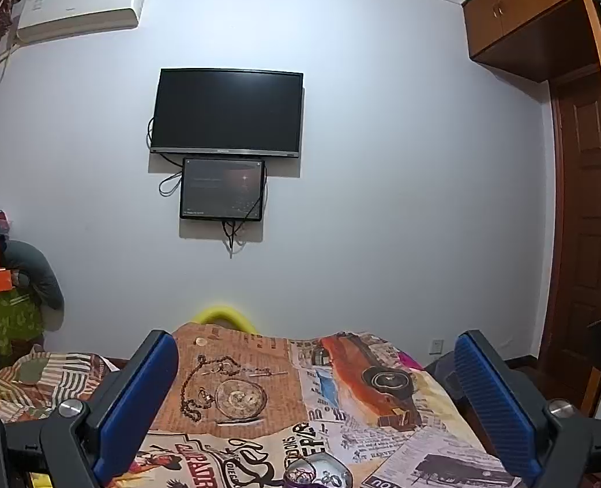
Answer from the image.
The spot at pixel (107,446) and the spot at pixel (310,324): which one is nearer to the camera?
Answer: The spot at pixel (107,446).
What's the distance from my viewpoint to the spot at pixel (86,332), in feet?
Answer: ~5.3 feet.
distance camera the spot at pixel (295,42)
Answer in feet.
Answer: ~5.6 feet.
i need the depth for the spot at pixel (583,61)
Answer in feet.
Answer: ~4.6 feet.
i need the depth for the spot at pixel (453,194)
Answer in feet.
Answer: ~6.2 feet.
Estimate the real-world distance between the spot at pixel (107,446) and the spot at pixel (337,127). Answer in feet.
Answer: ~6.0 feet.
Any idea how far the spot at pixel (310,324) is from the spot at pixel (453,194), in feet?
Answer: ~3.5 feet.
